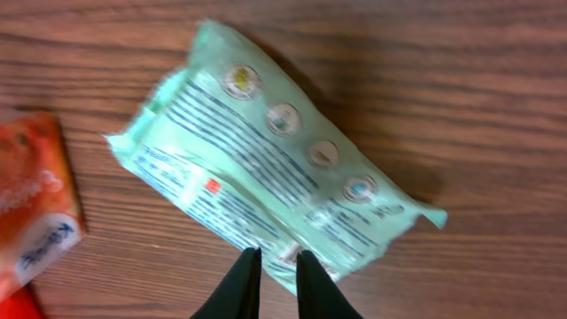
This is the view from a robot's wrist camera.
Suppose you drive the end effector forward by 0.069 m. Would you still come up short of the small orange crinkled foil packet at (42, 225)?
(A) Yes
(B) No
(B)
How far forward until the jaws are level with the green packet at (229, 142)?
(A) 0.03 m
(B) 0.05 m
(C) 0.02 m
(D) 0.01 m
(A)
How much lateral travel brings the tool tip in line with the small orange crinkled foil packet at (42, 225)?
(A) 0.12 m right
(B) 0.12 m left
(B)
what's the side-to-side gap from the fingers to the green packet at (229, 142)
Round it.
0.02 m left
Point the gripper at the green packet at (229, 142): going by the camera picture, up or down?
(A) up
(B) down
(A)
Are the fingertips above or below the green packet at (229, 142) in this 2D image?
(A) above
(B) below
(B)
